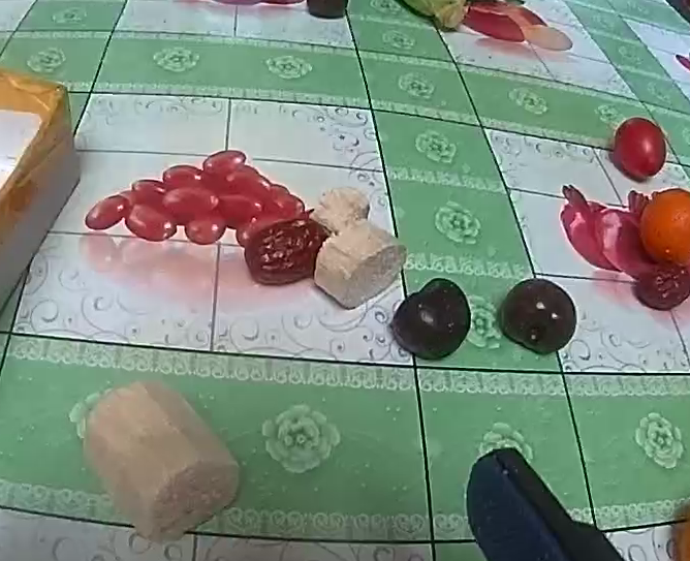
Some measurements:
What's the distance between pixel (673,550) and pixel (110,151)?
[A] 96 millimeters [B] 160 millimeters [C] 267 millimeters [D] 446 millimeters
[C]

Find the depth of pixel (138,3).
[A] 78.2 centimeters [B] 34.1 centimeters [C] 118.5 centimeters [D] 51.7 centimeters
[B]

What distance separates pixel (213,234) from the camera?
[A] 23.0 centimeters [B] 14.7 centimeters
[A]

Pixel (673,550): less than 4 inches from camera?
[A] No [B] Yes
[A]

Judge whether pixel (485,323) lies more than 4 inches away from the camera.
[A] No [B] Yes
[B]

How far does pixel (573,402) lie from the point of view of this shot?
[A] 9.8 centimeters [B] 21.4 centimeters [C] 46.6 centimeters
[B]

